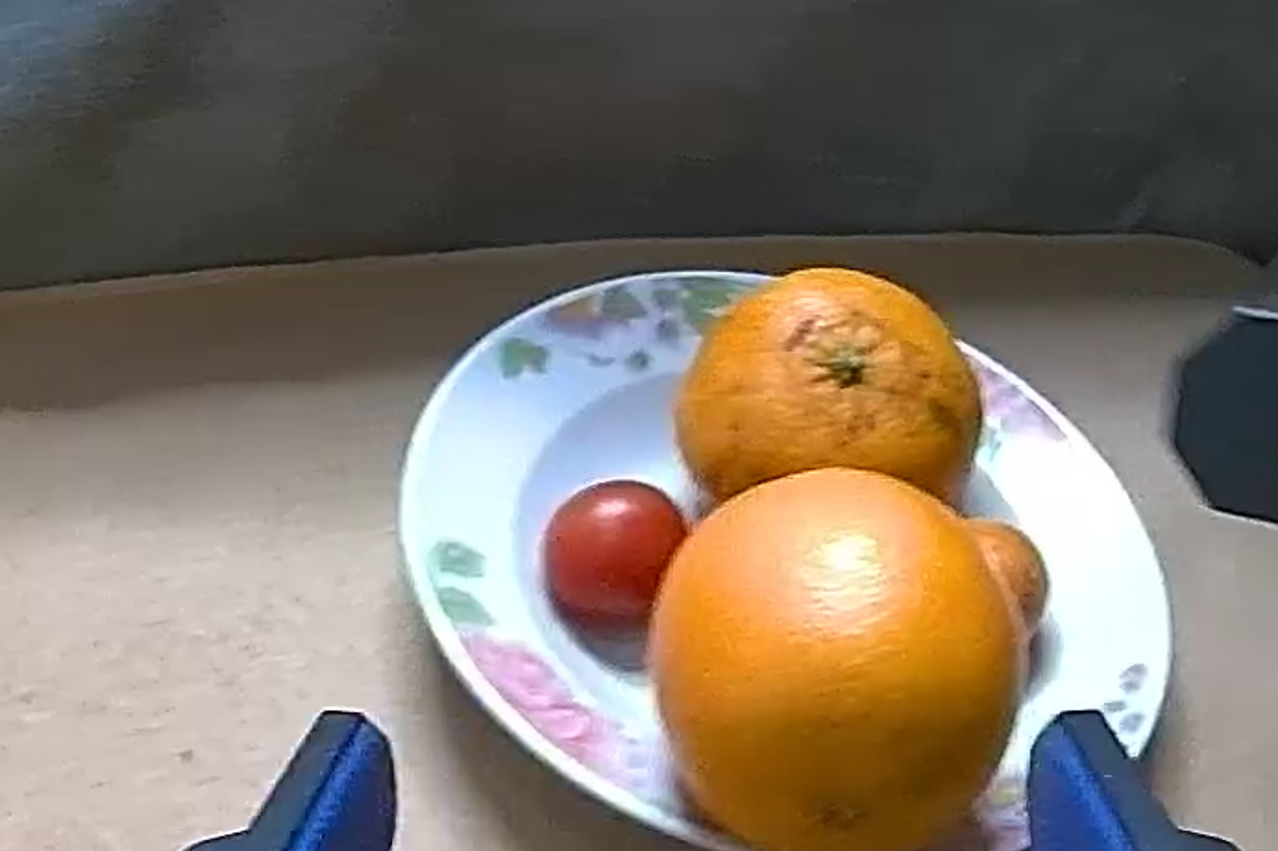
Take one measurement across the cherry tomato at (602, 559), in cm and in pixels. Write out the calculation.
True size ≈ 3.2 cm
Opposite edges: (576, 617), (639, 481)
Size in the image = sqrt((639 - 576)^2 + (617 - 481)^2) = 150 px
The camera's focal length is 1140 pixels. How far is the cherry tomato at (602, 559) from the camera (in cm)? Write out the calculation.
Distance = focal length * true size / size in the image = 1140 * 3.2 / 150 = 24.3 cm
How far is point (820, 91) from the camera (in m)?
0.331
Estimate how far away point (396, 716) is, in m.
0.224
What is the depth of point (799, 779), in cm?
16.4
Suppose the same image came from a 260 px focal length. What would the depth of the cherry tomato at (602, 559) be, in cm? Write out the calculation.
Distance = focal length * true size / size in the image = 260 * 3.2 / 150 = 5.5 cm
